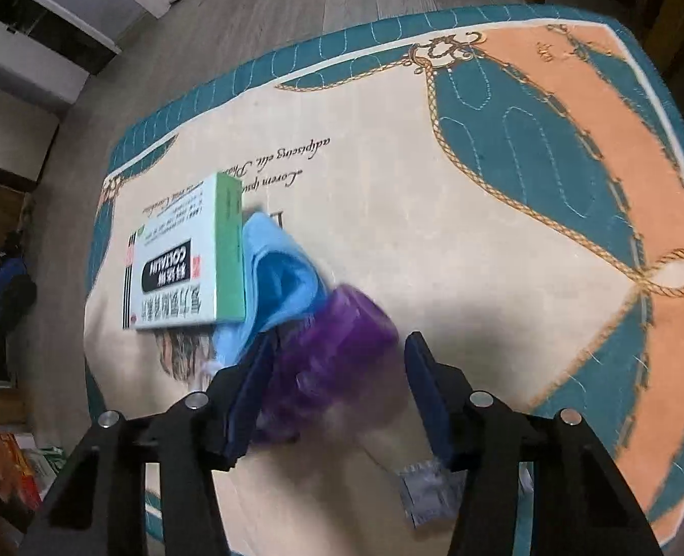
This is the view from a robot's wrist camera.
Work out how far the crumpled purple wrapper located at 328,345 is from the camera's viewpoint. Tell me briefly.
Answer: Close to 11.4 cm.
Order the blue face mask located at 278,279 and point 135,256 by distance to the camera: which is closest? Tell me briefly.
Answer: The blue face mask located at 278,279 is closer to the camera.
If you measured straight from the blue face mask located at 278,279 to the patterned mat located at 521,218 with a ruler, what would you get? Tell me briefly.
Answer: roughly 10.9 cm
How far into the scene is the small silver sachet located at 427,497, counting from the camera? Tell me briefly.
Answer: Depth: 10.9 cm.
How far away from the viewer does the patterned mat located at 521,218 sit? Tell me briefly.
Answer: Estimated at 12.0 cm.
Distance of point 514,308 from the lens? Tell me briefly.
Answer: About 11.8 cm.
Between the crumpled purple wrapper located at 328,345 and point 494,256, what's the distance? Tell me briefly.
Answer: About 7.9 cm.
